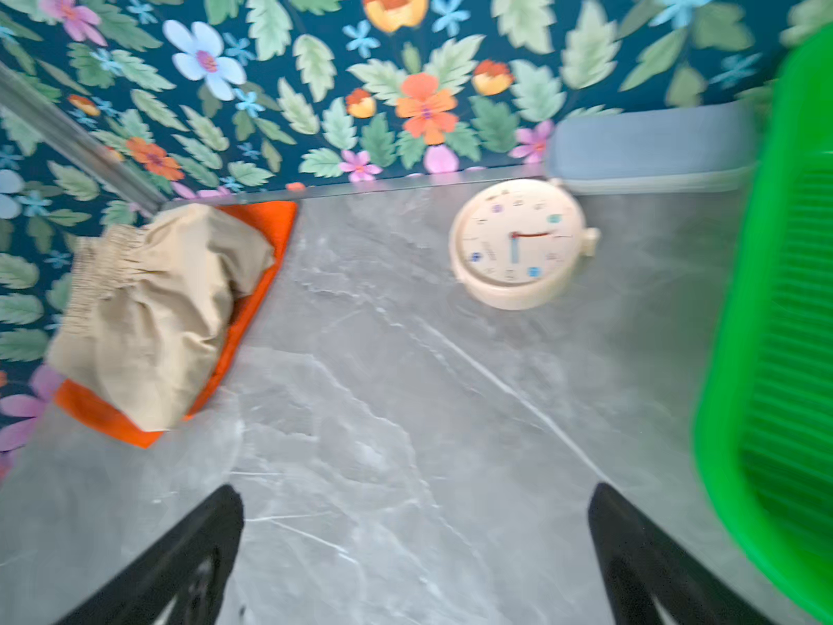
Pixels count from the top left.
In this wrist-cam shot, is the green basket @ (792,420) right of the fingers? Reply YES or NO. YES
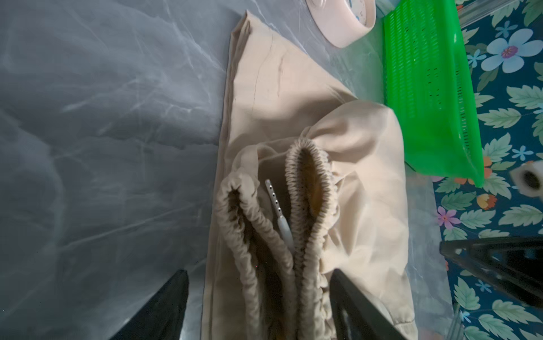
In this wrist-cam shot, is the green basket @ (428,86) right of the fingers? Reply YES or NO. YES
